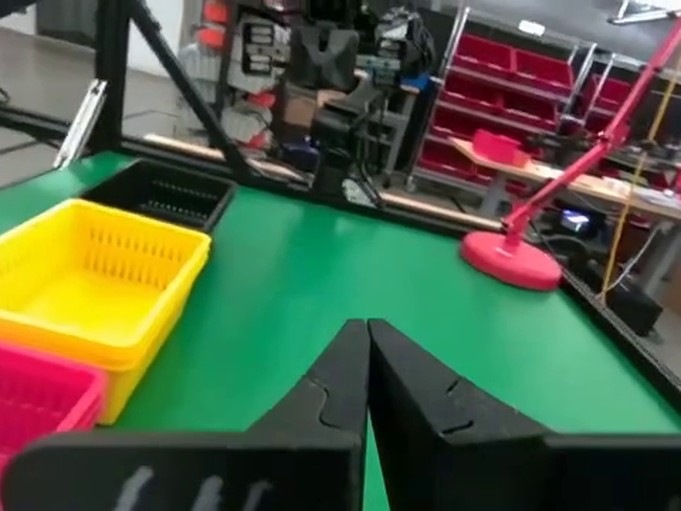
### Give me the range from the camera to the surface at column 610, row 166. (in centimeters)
337.0 cm

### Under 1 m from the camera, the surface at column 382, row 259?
yes

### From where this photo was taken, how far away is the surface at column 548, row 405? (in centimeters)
40.1 cm

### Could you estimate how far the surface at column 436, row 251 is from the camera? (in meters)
0.684 m

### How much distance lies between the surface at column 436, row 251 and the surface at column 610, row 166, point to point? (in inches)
129.9 in

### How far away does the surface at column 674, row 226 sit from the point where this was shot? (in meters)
2.908 m

